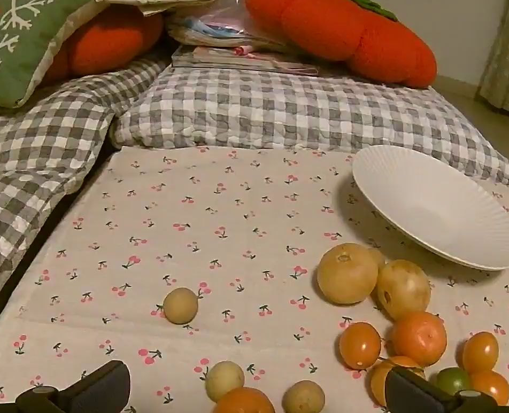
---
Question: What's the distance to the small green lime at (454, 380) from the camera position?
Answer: 24.2 cm.

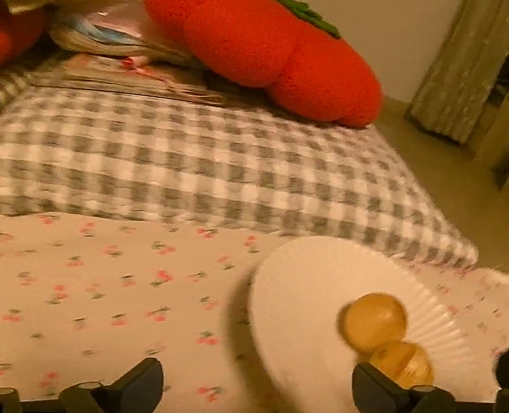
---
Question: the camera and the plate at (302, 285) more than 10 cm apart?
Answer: Yep.

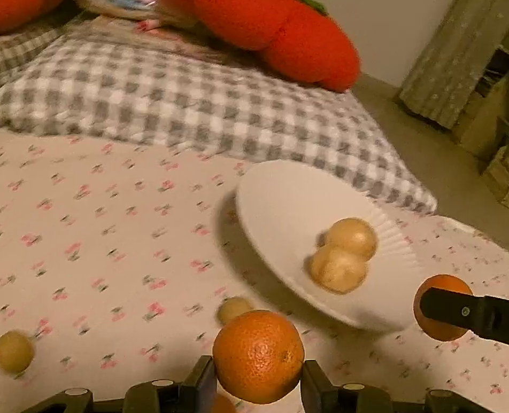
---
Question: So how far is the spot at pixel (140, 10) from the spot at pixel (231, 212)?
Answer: 41.8 cm.

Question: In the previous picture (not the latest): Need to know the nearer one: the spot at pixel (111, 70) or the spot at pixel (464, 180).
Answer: The spot at pixel (111, 70).

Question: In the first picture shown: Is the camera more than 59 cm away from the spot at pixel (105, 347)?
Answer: Nope.

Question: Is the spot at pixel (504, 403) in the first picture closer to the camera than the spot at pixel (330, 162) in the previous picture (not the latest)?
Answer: Yep.

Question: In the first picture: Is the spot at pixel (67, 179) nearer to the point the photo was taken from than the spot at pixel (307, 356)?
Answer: Nope.

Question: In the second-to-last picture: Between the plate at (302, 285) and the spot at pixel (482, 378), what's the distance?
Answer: 21.2 cm.

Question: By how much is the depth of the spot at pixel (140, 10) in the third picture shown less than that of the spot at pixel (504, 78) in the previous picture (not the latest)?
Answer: 138.1 cm.

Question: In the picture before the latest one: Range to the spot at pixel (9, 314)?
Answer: 25.5 cm.

